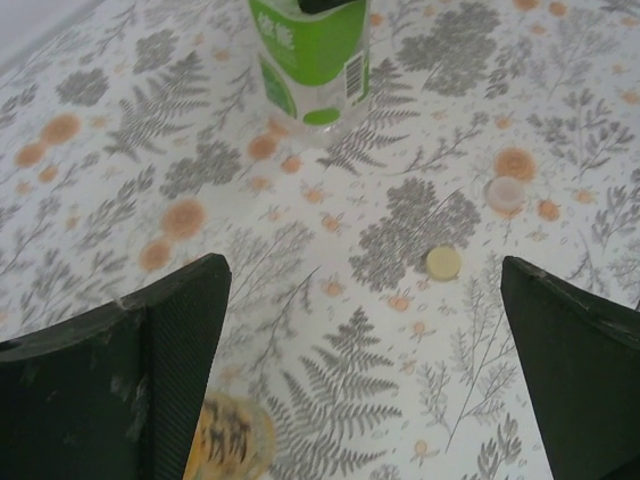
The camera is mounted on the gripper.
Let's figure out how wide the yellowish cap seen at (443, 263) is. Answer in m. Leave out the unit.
0.029

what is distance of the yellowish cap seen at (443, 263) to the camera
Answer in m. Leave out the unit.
0.385

